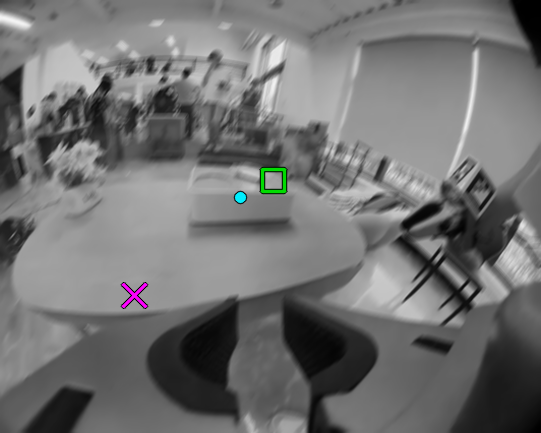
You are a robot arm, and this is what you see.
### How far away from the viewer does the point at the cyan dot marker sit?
0.334 metres

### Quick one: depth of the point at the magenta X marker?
0.161 metres

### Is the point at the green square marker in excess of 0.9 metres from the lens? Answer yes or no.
no

